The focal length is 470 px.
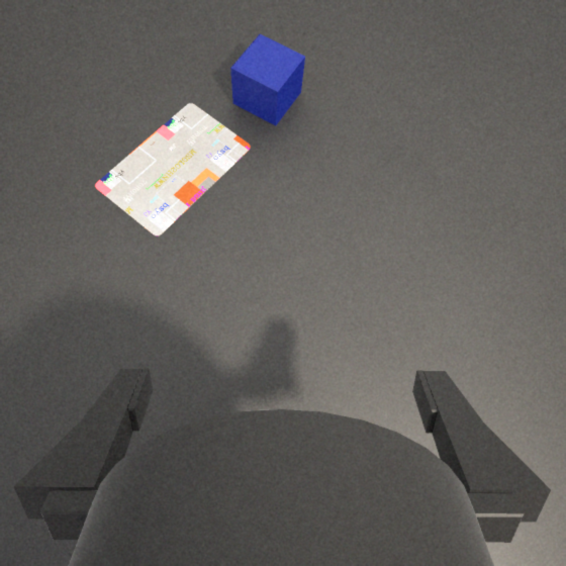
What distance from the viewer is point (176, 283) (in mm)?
269

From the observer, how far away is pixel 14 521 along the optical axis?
8.79 inches

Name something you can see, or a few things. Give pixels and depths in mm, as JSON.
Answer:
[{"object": "card", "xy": [173, 169], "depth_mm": 295}, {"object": "cube", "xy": [267, 79], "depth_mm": 283}]

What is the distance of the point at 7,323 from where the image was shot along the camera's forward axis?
0.841 ft

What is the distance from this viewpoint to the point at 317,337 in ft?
0.861

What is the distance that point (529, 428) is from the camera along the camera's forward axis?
25.1 cm

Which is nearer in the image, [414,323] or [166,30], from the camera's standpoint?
[414,323]

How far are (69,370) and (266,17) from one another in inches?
10.96

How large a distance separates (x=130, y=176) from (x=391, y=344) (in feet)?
0.612

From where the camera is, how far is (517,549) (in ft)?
0.754

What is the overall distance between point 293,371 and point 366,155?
149 millimetres

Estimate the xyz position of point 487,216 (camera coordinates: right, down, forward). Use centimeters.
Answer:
(12.8, -4.1, 29.5)

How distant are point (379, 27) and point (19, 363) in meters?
0.327

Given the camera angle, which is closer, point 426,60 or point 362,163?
point 362,163

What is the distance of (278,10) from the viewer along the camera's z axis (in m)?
0.349

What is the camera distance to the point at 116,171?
0.960 feet

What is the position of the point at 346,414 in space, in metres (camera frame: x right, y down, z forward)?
(0.033, 0.069, 0.248)

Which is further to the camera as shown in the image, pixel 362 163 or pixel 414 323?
pixel 362 163
